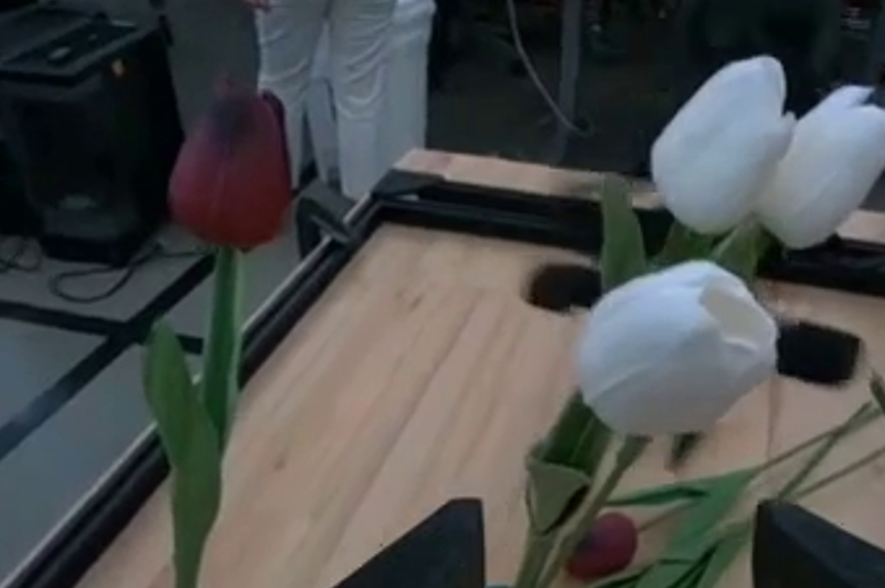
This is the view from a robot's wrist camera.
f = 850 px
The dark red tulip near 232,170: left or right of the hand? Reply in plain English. To reach the dark red tulip near 232,170, the hand has to go left.
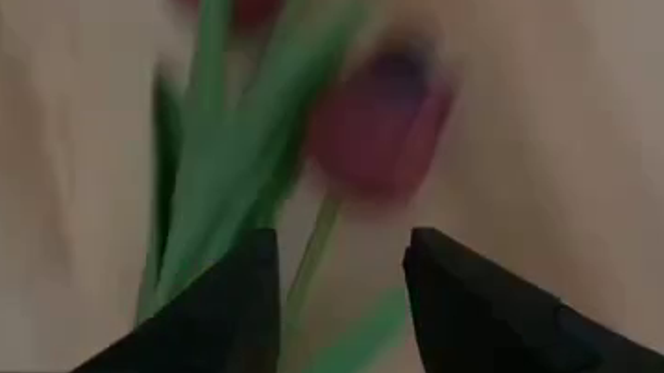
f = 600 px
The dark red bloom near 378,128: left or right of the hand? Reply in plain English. To reach the dark red bloom near 378,128, the hand has to go right.
